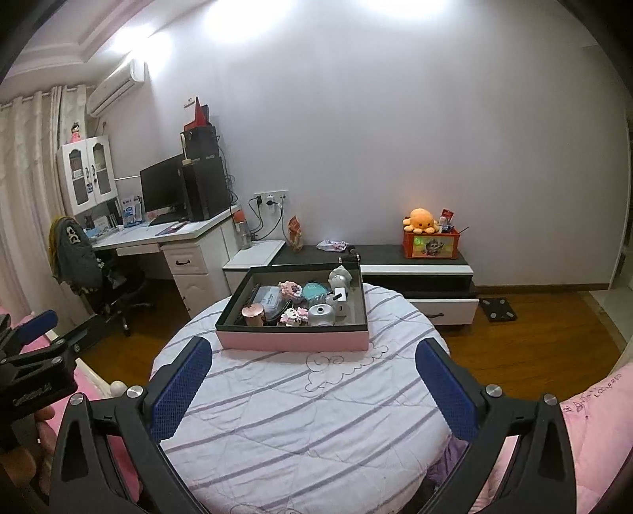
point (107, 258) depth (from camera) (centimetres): 143.3
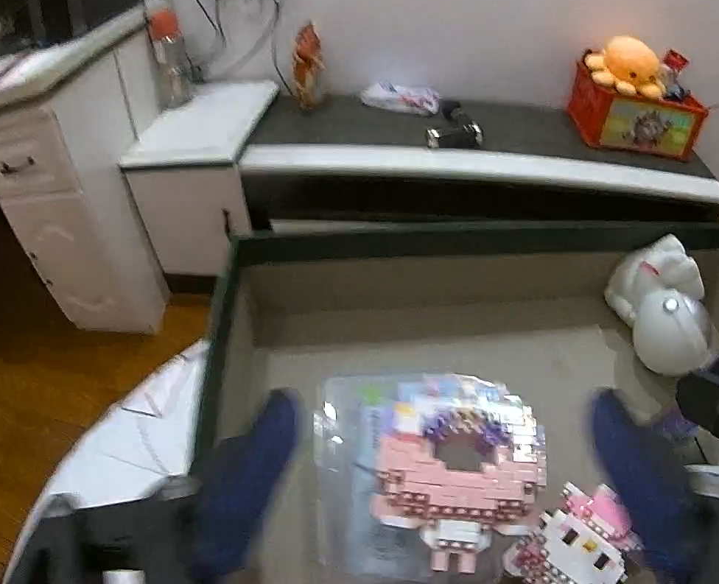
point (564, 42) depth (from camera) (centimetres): 95.9
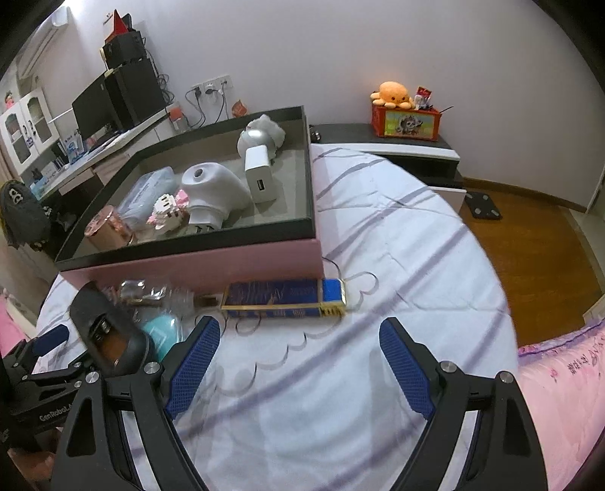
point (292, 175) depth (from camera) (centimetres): 24.2
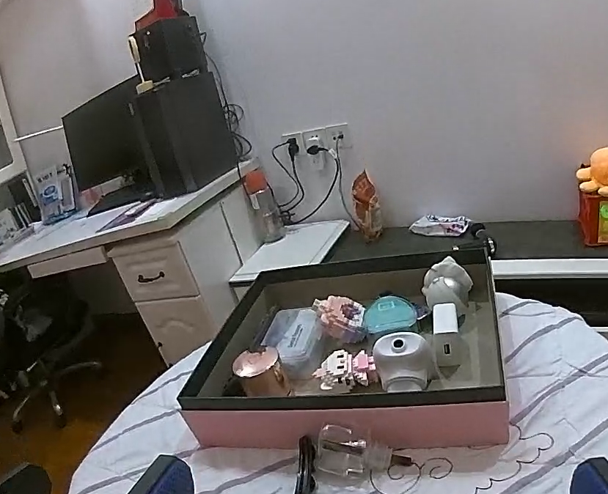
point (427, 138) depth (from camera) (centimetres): 139.8
